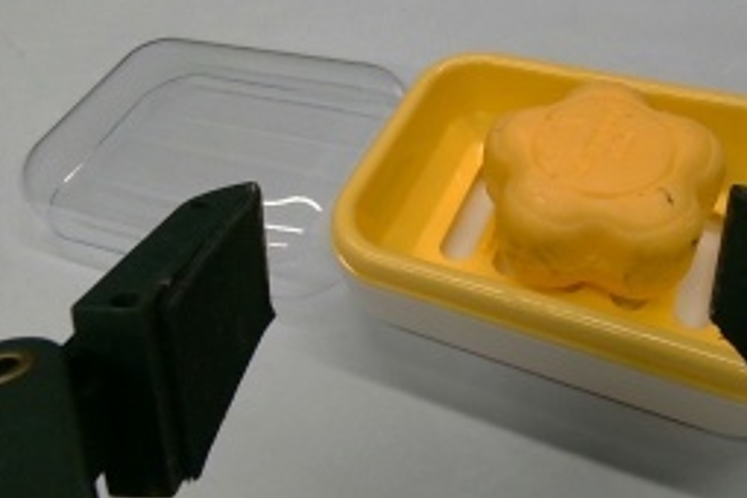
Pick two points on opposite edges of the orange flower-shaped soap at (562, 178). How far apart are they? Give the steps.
Actual size ≈ 5.9 cm
Opposite edges: (488, 141), (692, 243)
Size in the image = √((692 - 488)² + (243 - 141)²) = 228 px
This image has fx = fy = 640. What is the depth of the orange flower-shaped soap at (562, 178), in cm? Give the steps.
Depth = focal length × actual size / size in the image = 640 × 5.9 / 228 = 16.6 cm
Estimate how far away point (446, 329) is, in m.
0.167
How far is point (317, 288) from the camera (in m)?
0.202
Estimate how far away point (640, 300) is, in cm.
16.5
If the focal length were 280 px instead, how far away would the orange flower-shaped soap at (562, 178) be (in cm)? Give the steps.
Depth = focal length × actual size / size in the image = 280 × 5.9 / 228 = 7.2 cm
